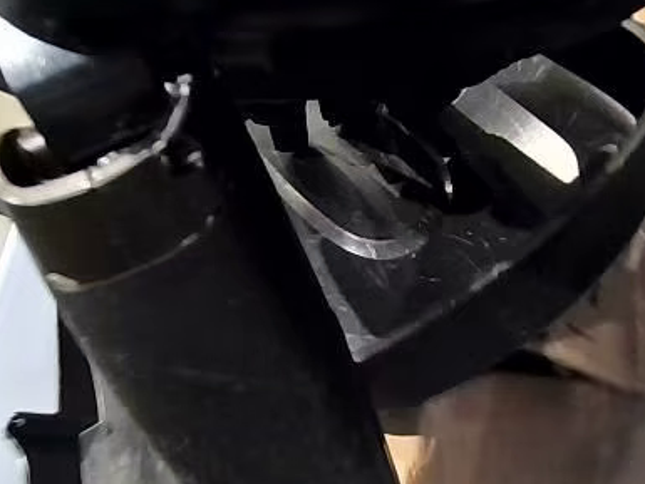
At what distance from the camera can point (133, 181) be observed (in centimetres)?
6.0

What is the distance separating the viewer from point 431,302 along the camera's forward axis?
0.334 ft

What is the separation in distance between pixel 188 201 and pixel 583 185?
8.1 centimetres

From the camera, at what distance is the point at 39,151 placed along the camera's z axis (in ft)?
0.207

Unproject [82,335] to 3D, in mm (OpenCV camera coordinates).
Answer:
(-33, 13, 70)

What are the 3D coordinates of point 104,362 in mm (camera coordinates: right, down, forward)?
(-31, 17, 71)

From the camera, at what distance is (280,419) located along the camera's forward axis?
3.12 inches

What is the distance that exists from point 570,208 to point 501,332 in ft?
0.093

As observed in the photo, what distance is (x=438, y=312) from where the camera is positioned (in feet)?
0.328

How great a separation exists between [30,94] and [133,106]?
1.2 cm

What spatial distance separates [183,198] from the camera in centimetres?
6.2

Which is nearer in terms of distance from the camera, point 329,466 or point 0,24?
point 0,24

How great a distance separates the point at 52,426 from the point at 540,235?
14.4 centimetres

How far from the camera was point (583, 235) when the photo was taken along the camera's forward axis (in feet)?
0.346

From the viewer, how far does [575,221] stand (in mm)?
103

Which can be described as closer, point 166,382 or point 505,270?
point 166,382

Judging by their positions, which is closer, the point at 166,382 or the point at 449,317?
the point at 166,382

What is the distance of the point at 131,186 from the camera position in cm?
6.0

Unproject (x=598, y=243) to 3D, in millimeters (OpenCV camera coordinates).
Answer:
(58, 0, 109)

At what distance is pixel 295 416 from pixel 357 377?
0.014 meters
